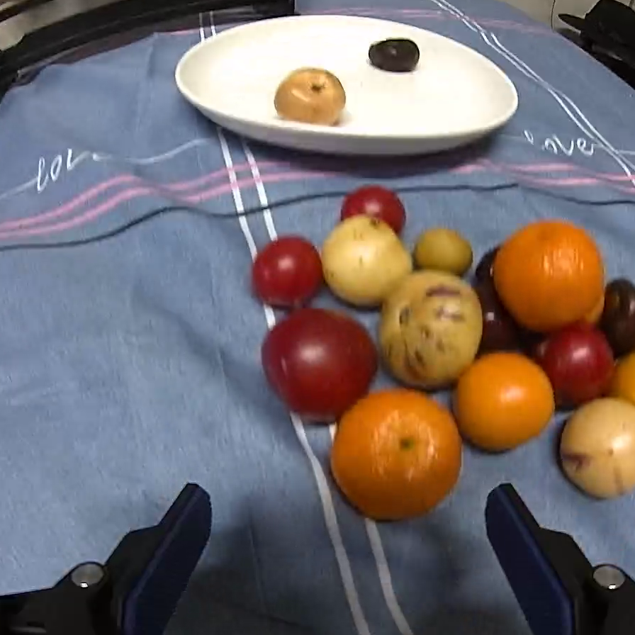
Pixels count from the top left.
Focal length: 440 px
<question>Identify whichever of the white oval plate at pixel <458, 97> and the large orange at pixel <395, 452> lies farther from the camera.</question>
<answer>white oval plate</answer>
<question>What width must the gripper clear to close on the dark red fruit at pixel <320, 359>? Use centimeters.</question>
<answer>3.7</answer>
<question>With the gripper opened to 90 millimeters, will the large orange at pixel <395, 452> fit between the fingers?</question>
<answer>Yes.</answer>
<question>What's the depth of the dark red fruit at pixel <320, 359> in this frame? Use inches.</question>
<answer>5.5</answer>
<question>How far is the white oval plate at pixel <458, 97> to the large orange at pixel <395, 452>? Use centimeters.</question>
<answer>30.1</answer>
